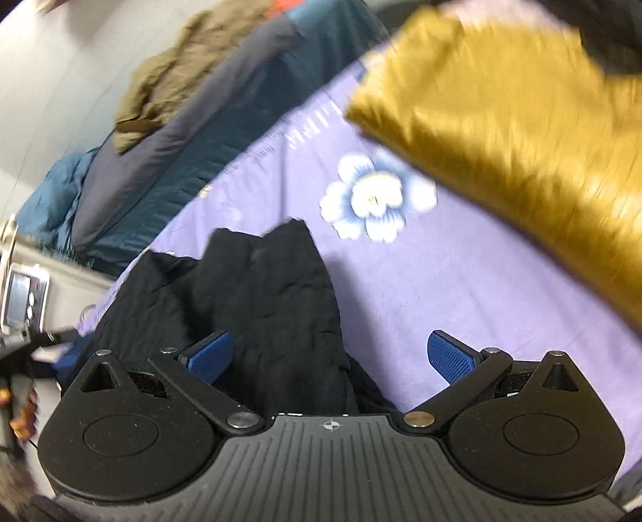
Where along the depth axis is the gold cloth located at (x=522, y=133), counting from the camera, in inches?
8.3
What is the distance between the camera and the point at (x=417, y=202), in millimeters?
318
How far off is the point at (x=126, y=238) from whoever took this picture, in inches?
45.0
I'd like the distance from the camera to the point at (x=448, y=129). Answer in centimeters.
26.3
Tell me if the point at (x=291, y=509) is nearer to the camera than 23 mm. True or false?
false
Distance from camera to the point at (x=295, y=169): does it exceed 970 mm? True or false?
false
